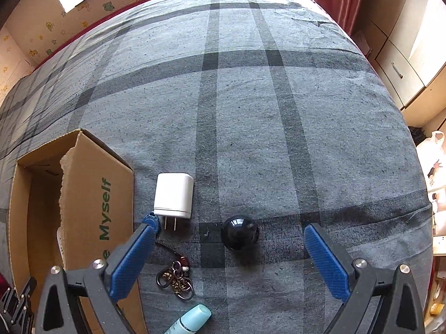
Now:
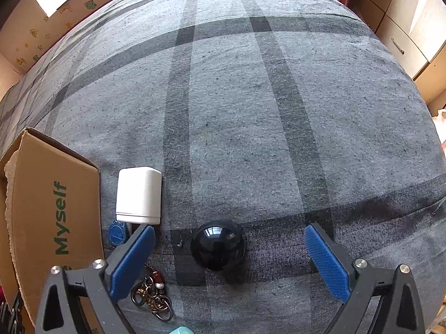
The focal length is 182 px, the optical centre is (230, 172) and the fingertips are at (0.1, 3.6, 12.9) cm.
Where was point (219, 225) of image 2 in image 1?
[242, 217]
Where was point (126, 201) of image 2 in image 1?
[166, 198]
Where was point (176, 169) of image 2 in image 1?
[205, 177]
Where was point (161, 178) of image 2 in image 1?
[193, 183]
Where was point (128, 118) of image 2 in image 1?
[162, 130]
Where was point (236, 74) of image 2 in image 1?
[254, 105]
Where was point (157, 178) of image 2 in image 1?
[191, 182]
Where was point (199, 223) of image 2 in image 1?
[223, 218]
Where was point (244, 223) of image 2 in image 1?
[257, 219]
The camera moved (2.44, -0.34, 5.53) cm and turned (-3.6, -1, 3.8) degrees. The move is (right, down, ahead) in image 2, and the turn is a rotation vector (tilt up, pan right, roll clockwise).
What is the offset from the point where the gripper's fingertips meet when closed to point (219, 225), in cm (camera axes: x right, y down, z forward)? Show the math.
Match in image 1: (242, 217)
Lens distortion: small
With the camera's turn undone = (242, 217) rotated by (3.6, 1, -3.8) degrees = (248, 204)
Disparity in x = 248 − 219 = 29 px
Pixels from centre = 248 − 230 = 18 px
Depth = (focal length × move right − pixels from centre × move ahead) / disparity = (182 × 2.44 − 18 × 5.53) / 29 = (444.08 − 99.54) / 29 = 344.54 / 29 = 11.9 cm
Right of the camera ≈ -0.8 cm
Down from the camera ≈ 3.6 cm
From the fingertips = (right, down, depth) − fingertips = (-0.8, 3.6, 11.9) − (0.1, 3.6, 12.9) = (-0.9, 0.0, -1.0) cm
Between the fingers? yes
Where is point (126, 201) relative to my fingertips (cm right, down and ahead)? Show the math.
Match in image 1: (166, 198)
Lens distortion: too large to triangulate
Depth ≈ 14.0 cm
Right of the camera ≈ -9.2 cm
Down from the camera ≈ 2.5 cm
From the fingertips = (right, down, depth) − fingertips = (-9.2, 2.5, 14.0) − (0.1, 3.6, 12.9) = (-9.3, -1.1, 1.1) cm
Between the fingers? no
